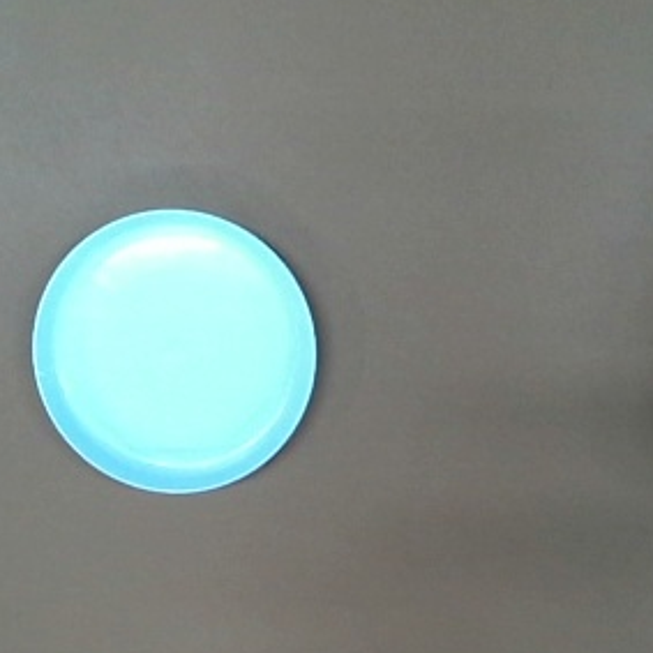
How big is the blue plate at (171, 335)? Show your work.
Physical size: about 18.5 cm
Edge pixels: (174, 211), (174, 492)
Size in the image = 492 - 211 = 281 px
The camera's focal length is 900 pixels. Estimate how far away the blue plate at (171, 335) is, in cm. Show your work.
Depth = focal length * physical size / size in the image = 900 * 18.5 / 281 = 59.3 cm
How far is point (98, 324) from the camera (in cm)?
59.5
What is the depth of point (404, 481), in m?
0.612
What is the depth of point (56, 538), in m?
0.621
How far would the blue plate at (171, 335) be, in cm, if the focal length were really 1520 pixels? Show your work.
Depth = focal length * physical size / size in the image = 1520 * 18.5 / 281 = 100.1 cm
